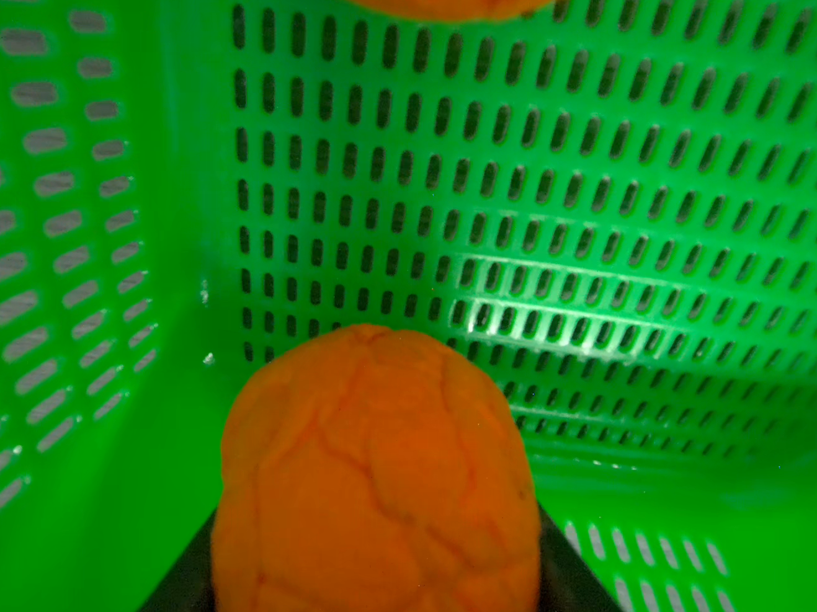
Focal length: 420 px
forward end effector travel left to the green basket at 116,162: 0.9 inches.
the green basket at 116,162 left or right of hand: Left.
